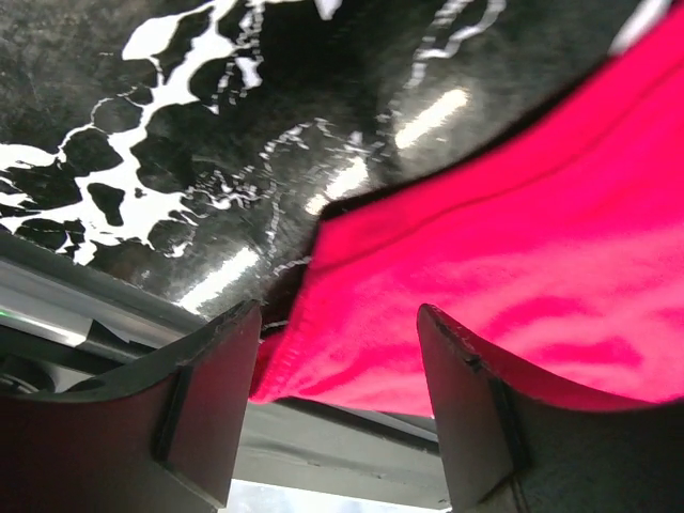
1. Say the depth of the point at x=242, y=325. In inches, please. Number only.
5.0
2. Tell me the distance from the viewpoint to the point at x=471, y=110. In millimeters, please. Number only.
121
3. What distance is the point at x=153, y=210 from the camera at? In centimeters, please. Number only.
13.3
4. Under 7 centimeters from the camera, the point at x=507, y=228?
No
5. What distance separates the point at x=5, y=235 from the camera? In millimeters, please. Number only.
136
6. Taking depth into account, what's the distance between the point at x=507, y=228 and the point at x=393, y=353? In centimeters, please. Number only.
7.6
